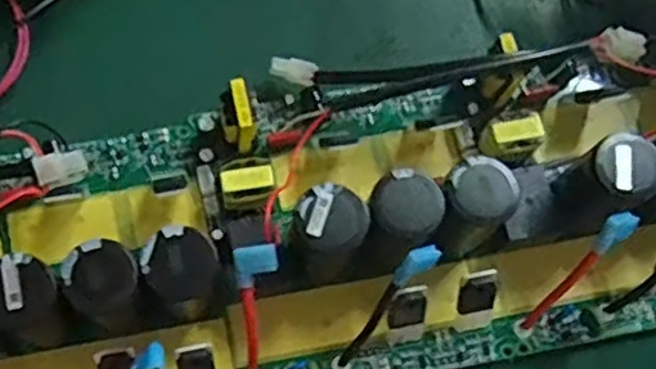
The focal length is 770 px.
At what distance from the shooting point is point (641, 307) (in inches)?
14.10

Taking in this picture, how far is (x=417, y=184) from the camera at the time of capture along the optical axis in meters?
0.313

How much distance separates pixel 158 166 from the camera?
35.2 centimetres

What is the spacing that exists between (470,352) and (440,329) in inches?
0.64

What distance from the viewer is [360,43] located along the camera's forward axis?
0.385m

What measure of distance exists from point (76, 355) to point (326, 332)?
10.9 centimetres

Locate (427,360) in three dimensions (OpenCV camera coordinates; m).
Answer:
(0.043, 0.078, 0.339)

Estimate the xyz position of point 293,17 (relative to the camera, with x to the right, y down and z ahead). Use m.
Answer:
(-0.018, -0.080, 0.382)

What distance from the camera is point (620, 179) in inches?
12.68

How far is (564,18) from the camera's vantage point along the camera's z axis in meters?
0.403

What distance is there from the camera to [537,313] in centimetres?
34.8

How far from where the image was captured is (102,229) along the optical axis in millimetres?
338

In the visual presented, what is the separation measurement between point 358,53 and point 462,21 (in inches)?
2.20

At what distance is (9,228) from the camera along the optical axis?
0.332 metres

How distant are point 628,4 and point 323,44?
0.156m

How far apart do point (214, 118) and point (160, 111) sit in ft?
0.119

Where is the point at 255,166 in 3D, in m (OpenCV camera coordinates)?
(-0.032, -0.007, 0.337)
